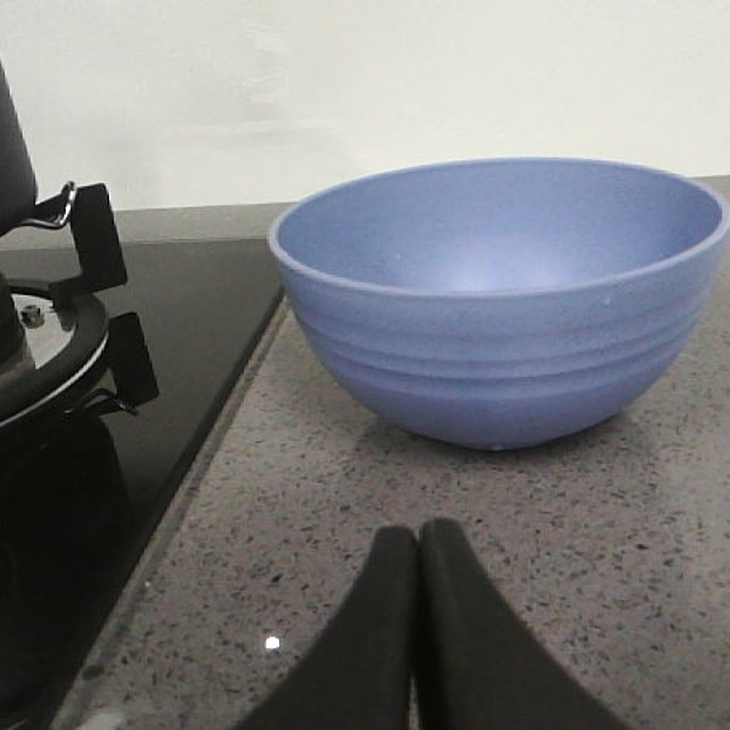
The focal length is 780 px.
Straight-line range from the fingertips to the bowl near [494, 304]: 3.7 in.
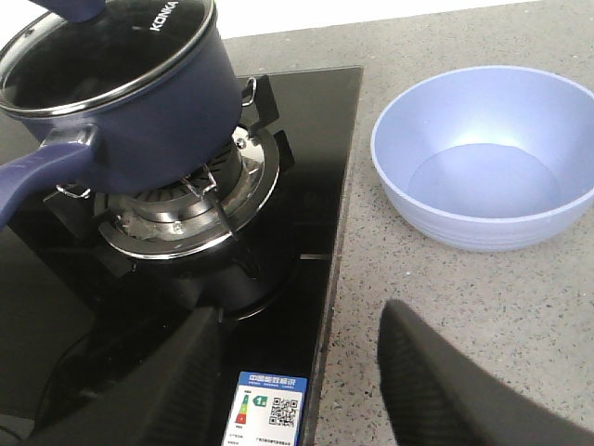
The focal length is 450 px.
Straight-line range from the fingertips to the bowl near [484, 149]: 12.0 in.
